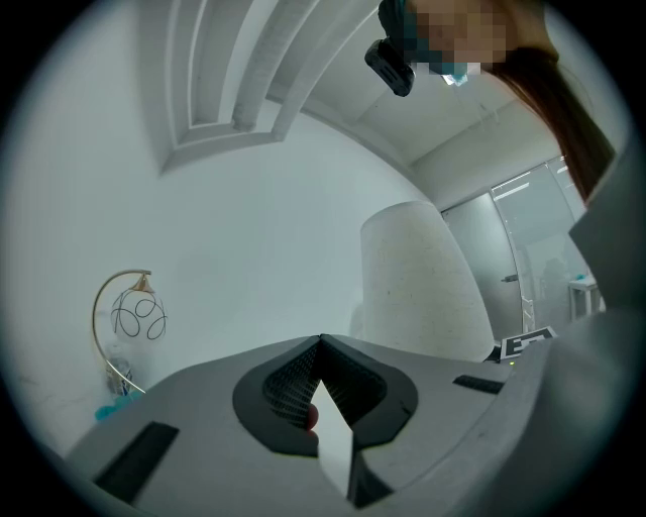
* **Euclidean distance the surface at 456,214 to the surface at 248,187 (inches):** 117.9
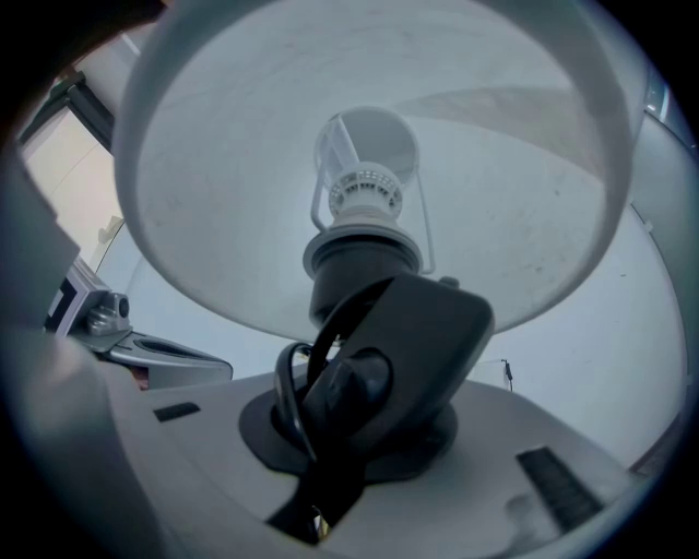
* **Euclidean distance the surface at 239,358 to the surface at 208,346 (inches):** 6.6
